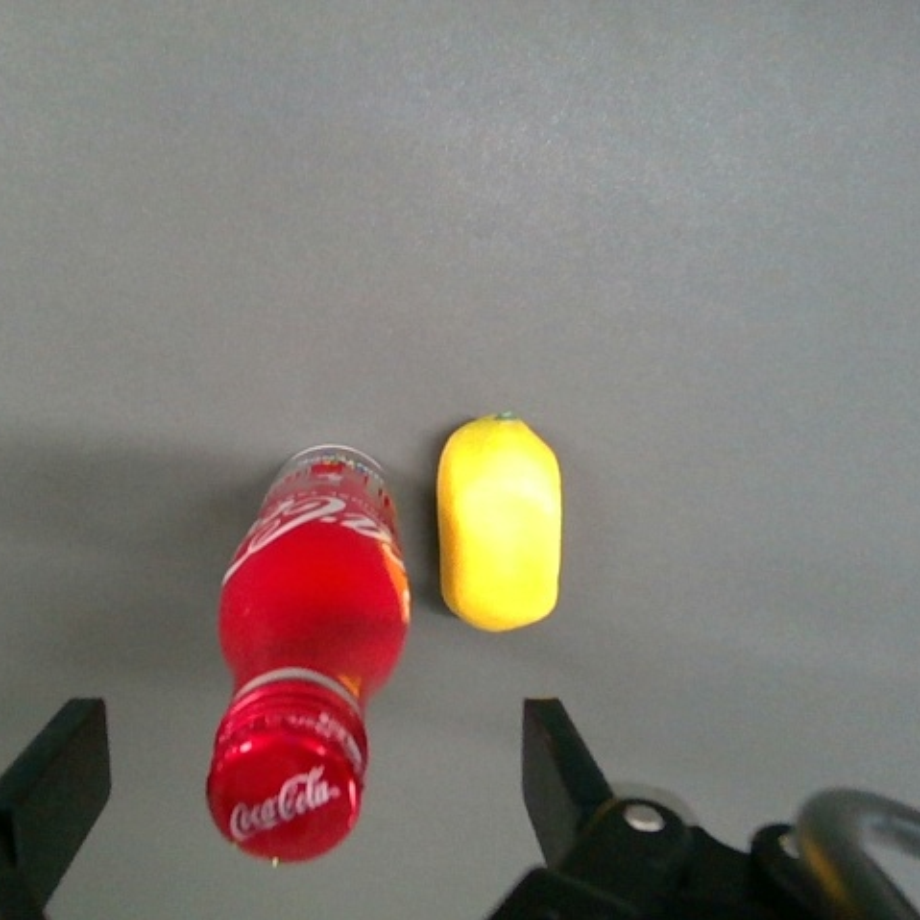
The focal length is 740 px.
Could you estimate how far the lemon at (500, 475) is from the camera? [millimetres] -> about 261 millimetres
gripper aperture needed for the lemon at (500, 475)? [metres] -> about 0.043 metres
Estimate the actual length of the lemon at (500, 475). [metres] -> about 0.080 metres
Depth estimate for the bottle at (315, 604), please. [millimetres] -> about 171 millimetres
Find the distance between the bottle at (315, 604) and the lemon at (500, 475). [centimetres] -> about 11.2 centimetres
